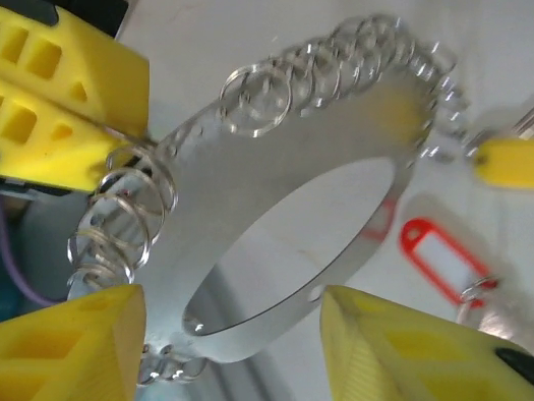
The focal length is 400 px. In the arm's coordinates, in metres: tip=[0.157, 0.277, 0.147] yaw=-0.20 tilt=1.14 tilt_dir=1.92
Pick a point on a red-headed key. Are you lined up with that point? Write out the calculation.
Red-headed key: at (443, 258)
Going straight down, the gripper lands at: (460, 321)
Offset right in the image ≈ -0.002 m
Offset up in the image ≈ 0.028 m
Image right, in the arm's axes = (cos(yaw), sin(yaw)) = (cos(-0.20), sin(-0.20)) = (0.980, -0.199)
Image up, in the arm's axes = (-sin(yaw), cos(yaw)) = (0.199, 0.980)
Move = offset right × image right + offset up × image up = -0.002 × (0.980, -0.199) + 0.028 × (0.199, 0.980) = (0.004, 0.028) m
Target = tip + move = (0.157, 0.277) + (0.004, 0.028) = (0.161, 0.305) m
Length of the move = √(0.004² + 0.028²) = 0.028 m
Lined up (within 0.02 m)? 0.028 ≥ 0.02, so no
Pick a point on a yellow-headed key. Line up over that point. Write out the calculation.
Yellow-headed key: at (515, 164)
Going straight down, the gripper lands at: (460, 321)
Offset right in the image ≈ 0.037 m
Offset up in the image ≈ 0.062 m
Image right, in the arm's axes = (cos(yaw), sin(yaw)) = (cos(-0.20), sin(-0.20)) = (0.980, -0.199)
Image up, in the arm's axes = (-sin(yaw), cos(yaw)) = (0.199, 0.980)
Move = offset right × image right + offset up × image up = 0.037 × (0.980, -0.199) + 0.062 × (0.199, 0.980) = (0.049, 0.053) m
Target = tip + move = (0.157, 0.277) + (0.049, 0.053) = (0.206, 0.330) m
Length of the move = √(0.049² + 0.053²) = 0.072 m
Already lined up (within 0.02 m)? 0.072 ≥ 0.02, so no
